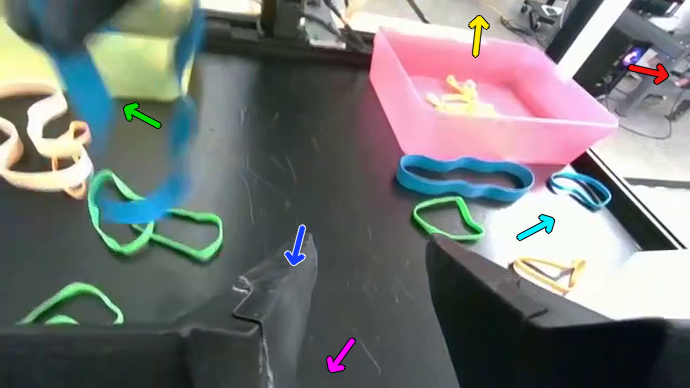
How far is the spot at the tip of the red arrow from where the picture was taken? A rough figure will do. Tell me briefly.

262 centimetres.

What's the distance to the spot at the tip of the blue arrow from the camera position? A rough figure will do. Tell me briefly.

Depth: 8 centimetres.

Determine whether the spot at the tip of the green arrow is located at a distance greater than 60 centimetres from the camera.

No.

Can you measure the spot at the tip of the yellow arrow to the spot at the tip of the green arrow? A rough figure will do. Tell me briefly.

That's roughly 370 centimetres.

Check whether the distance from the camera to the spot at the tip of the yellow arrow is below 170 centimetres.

No.

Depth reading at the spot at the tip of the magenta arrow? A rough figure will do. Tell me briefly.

Roughly 21 centimetres.

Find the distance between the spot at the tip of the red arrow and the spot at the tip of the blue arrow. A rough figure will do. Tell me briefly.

The distance is about 363 centimetres.

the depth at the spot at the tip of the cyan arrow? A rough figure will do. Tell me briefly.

About 36 centimetres from the camera.

